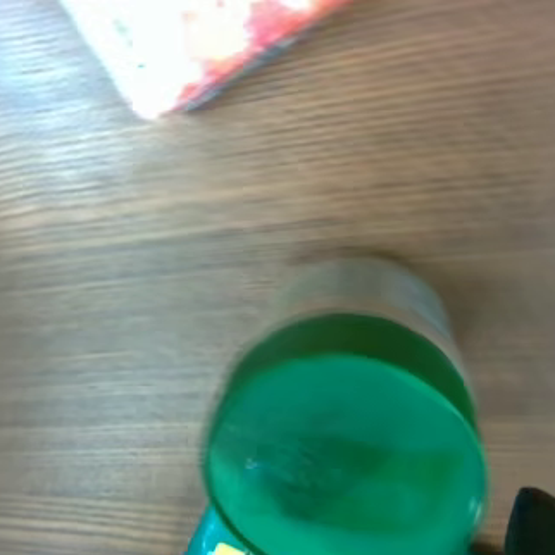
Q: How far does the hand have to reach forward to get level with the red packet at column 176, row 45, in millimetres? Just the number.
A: 106
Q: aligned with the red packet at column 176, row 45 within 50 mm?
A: no
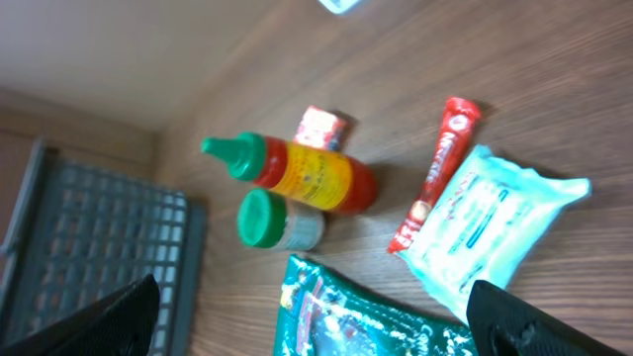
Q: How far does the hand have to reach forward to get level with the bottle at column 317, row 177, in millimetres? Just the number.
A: 187
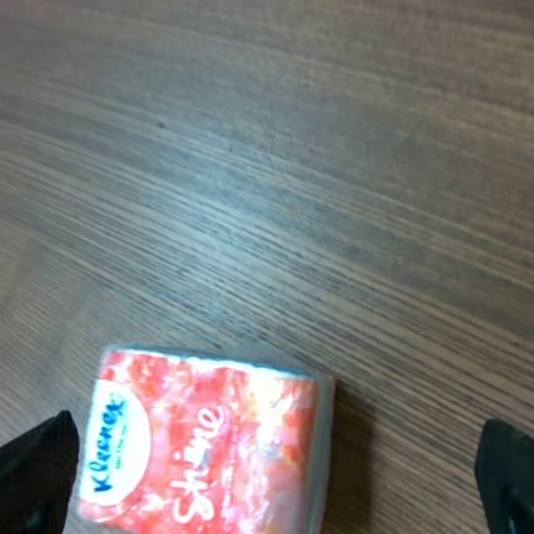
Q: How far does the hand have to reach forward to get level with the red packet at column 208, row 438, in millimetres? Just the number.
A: 32
